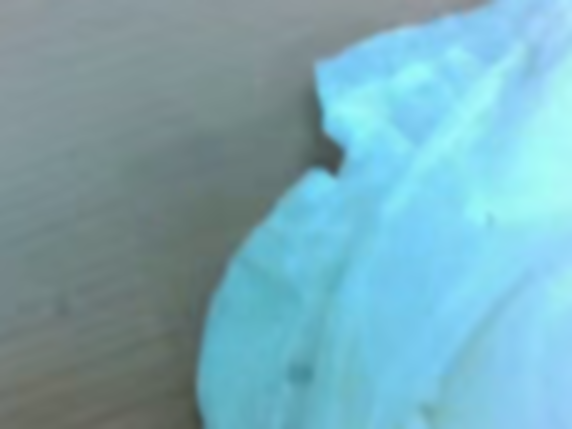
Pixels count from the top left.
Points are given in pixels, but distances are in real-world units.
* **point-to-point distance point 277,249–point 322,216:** 13 millimeters
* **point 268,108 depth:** 276 millimeters
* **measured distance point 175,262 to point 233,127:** 36 millimeters
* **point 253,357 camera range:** 258 millimeters
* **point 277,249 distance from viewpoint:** 263 millimeters
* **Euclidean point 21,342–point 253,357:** 55 millimeters
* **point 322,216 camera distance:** 264 millimeters
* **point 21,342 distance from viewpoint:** 259 millimeters
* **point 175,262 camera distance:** 268 millimeters
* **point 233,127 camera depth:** 274 millimeters
